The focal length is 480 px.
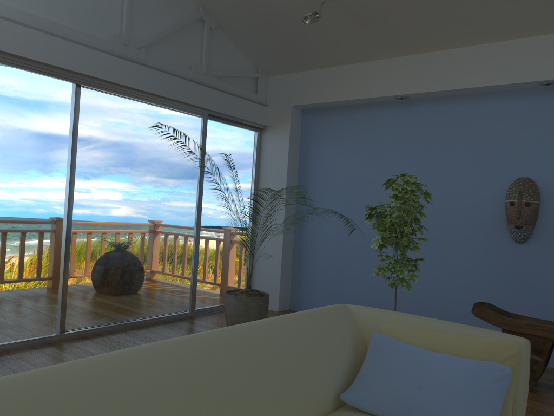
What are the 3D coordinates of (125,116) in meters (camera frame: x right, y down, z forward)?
(-1.25, -0.75, 3.95)

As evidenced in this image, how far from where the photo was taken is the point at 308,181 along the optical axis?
5192 millimetres

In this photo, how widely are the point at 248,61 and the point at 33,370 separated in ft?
14.5

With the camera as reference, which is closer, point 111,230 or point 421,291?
point 111,230

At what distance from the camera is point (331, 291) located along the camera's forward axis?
4.96 metres

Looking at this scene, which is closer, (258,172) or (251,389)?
(251,389)

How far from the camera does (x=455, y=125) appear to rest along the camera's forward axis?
4.26 m

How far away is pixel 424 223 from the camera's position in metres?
4.38

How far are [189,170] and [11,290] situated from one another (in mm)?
1821

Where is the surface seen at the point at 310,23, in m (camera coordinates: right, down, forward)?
(0.26, -1.46, 3.80)

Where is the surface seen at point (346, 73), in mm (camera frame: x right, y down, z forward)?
(685, -1319, 4725)

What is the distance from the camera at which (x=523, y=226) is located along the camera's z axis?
380 centimetres

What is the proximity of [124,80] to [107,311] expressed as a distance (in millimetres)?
1869

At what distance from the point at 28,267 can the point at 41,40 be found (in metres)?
1.58

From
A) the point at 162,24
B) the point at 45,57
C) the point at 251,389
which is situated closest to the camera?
the point at 251,389

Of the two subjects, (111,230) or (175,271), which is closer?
(111,230)

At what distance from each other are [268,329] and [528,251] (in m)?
2.91

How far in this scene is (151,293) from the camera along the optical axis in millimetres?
4250

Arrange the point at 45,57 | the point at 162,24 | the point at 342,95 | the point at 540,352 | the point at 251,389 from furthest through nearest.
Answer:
the point at 342,95 → the point at 162,24 → the point at 45,57 → the point at 540,352 → the point at 251,389

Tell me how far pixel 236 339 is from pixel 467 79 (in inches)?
130

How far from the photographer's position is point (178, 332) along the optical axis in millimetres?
4047

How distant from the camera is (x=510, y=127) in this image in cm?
397

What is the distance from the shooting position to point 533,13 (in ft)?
11.5
